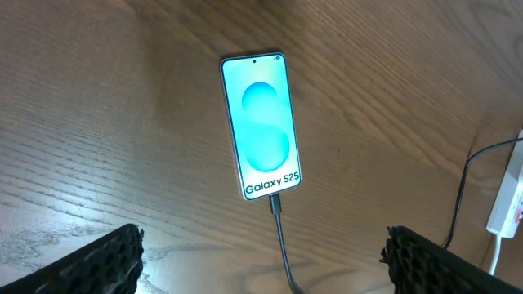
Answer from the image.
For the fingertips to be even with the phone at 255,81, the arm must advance 0.195m.
